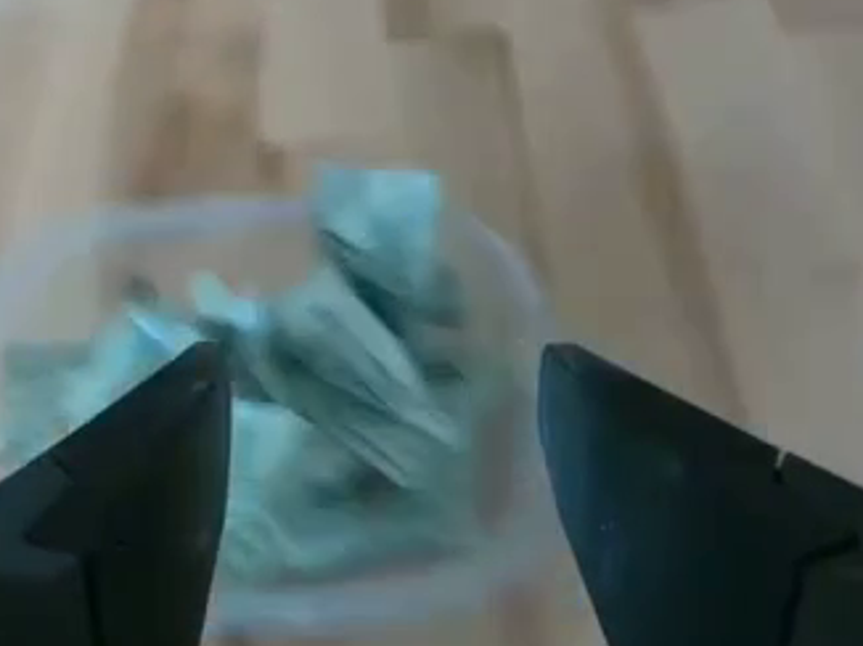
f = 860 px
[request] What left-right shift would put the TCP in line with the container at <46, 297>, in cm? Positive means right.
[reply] -9.4
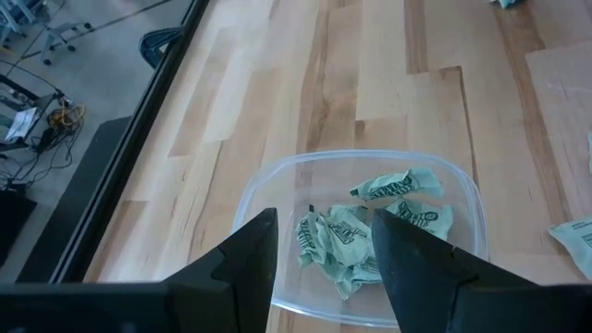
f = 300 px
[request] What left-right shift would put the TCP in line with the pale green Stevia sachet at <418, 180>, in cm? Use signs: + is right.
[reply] 6.2
